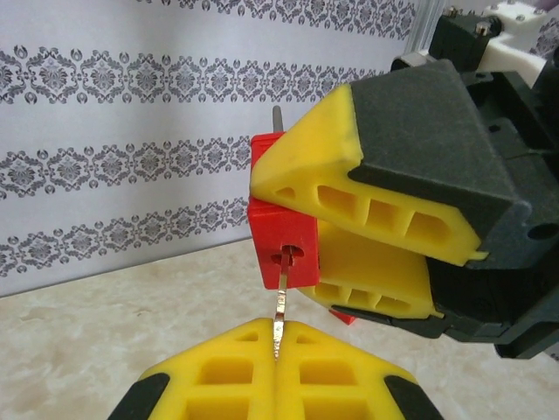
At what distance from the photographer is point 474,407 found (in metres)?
0.497

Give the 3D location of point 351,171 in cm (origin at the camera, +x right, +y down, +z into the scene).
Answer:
(1.8, -1.0, 8.1)

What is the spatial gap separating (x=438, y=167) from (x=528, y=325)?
62mm

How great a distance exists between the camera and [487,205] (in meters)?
0.071

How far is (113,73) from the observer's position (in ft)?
1.586

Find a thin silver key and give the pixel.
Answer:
[279,308]

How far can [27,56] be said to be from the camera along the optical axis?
1.387ft

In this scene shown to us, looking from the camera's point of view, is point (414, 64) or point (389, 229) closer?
point (389, 229)

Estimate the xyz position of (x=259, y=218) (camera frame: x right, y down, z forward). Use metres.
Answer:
(-0.004, 0.002, 0.101)

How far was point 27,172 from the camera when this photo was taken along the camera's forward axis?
48.5cm

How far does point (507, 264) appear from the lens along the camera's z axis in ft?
0.276

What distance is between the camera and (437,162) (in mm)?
77

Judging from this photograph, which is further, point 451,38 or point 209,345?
point 451,38

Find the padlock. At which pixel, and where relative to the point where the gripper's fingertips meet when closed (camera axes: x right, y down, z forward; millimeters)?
(278, 248), offset (1, -23, 15)

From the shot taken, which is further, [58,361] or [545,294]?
[58,361]

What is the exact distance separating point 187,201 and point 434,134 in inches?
23.93

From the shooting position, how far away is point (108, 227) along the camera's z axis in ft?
1.944

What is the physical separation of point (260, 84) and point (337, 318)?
17.29 inches

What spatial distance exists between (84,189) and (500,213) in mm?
584
